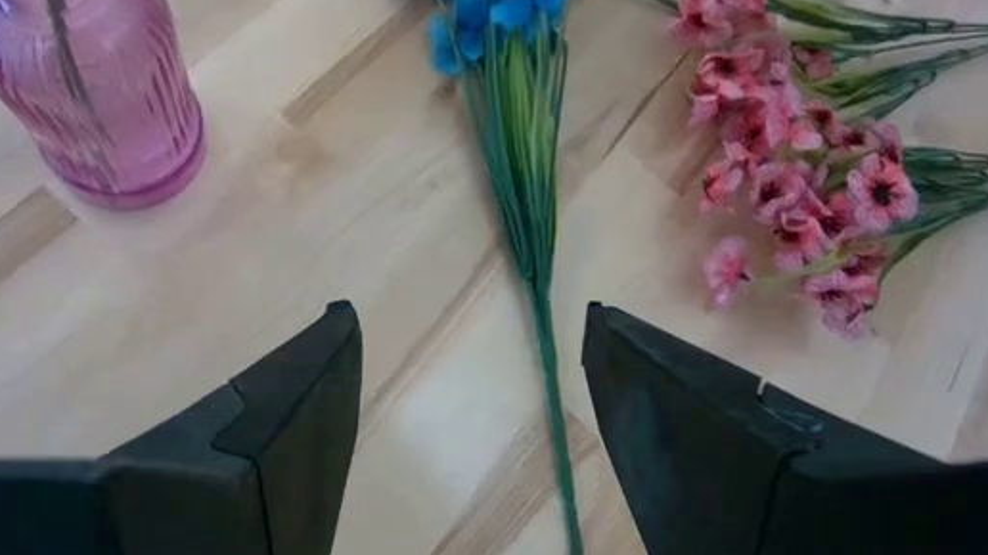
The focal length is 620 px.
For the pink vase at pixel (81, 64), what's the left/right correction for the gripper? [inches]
Left: 4.4 inches
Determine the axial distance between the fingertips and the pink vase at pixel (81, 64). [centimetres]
9.1 centimetres
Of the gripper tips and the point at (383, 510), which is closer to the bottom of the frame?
The point at (383, 510)
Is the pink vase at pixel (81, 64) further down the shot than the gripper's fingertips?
No
